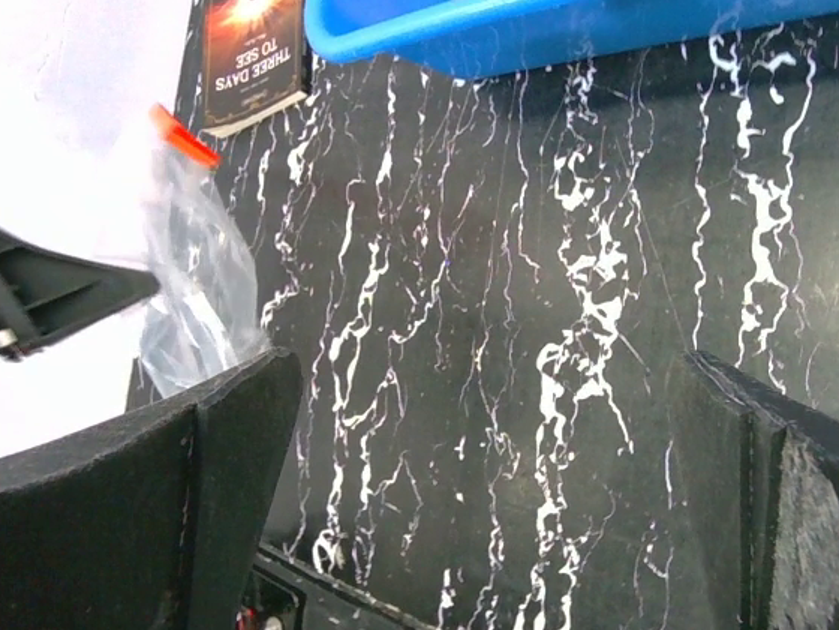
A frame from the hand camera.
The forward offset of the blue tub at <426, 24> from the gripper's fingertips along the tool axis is 10.5 inches.
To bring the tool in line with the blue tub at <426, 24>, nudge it left.
